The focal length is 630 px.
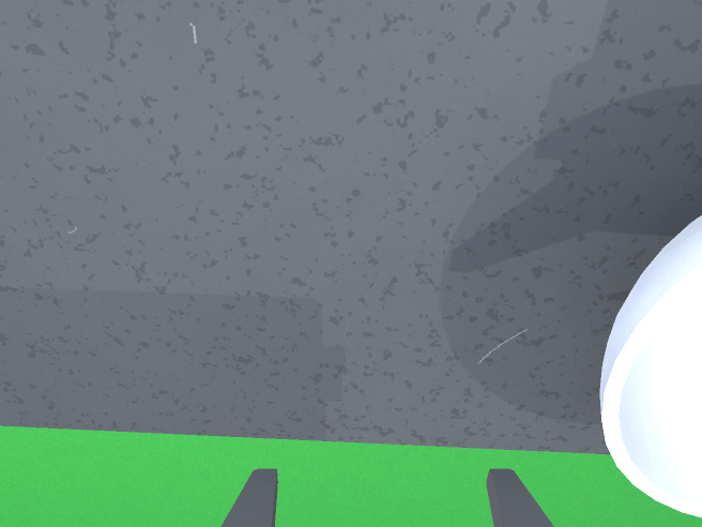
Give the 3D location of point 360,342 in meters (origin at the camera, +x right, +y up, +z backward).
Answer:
(0.002, -0.018, -0.147)

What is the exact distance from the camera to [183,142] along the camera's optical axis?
0.118 m

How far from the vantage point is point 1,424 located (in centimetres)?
16.9

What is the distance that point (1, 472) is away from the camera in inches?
57.28

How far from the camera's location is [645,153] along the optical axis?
116 mm

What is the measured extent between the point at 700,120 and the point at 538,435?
0.089 meters

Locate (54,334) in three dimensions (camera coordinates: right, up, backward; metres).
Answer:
(-0.070, -0.017, -0.149)

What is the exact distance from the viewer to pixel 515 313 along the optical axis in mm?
140

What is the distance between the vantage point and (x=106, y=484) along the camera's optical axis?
146.9 centimetres

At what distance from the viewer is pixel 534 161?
0.118m

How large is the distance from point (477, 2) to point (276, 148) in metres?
0.043

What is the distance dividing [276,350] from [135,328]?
3.3 cm

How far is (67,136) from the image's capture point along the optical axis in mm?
118

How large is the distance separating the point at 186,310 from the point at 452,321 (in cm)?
6.0

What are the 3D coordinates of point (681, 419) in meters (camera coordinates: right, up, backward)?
(0.073, -0.035, -0.140)

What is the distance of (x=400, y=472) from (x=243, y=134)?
1386 mm

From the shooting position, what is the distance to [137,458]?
4.618ft

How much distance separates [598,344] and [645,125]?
5.4 centimetres
